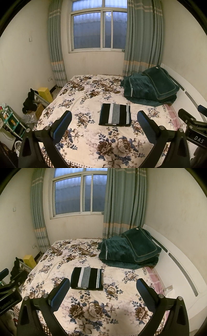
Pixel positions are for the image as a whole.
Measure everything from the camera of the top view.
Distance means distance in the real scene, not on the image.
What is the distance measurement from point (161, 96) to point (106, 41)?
5.016ft

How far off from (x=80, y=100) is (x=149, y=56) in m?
1.56

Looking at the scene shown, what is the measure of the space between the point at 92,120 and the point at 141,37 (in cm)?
166.3

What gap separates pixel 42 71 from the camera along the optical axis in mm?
1452

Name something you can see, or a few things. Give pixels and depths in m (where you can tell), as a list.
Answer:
- small shelf (10, 120)
- floral bed cover (90, 98): 1.042 m
- folded dark green blanket (149, 88): 0.945 m

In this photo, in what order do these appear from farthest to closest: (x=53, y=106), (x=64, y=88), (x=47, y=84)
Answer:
(x=47, y=84) > (x=64, y=88) > (x=53, y=106)

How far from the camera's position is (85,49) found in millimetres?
1705

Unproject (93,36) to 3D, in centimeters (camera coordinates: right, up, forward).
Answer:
(-25.3, 116.8, 153.8)

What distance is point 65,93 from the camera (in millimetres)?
1126

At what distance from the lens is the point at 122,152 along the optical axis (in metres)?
0.47

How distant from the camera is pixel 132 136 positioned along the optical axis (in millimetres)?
607

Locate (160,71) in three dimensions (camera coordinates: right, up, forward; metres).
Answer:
(0.928, 0.262, 1.033)

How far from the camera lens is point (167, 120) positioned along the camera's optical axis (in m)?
0.69

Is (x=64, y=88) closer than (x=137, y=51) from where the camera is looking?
Yes

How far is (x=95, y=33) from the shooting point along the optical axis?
1495 mm

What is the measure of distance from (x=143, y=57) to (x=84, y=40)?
1.40m

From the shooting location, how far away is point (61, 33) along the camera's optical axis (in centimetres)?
137.9

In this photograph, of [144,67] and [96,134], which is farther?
[144,67]
